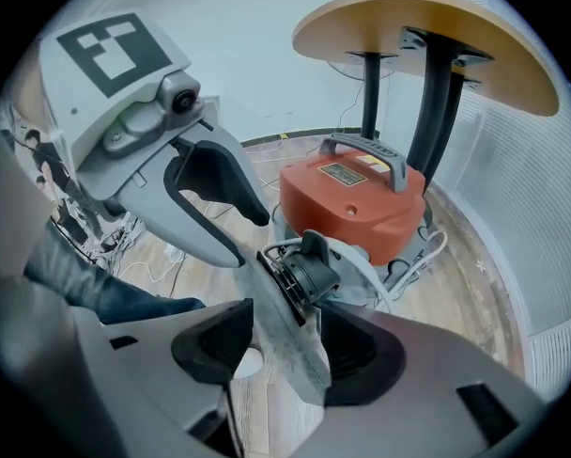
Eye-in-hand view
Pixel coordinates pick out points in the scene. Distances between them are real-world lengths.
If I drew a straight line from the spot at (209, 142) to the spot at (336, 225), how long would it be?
About 14cm apart.
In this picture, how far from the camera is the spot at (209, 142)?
Its depth is about 11cm.
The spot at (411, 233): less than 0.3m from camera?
yes
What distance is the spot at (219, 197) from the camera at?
The depth is 14cm.
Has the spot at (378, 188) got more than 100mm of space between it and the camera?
yes
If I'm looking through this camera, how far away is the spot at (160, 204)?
Roughly 8cm from the viewpoint.
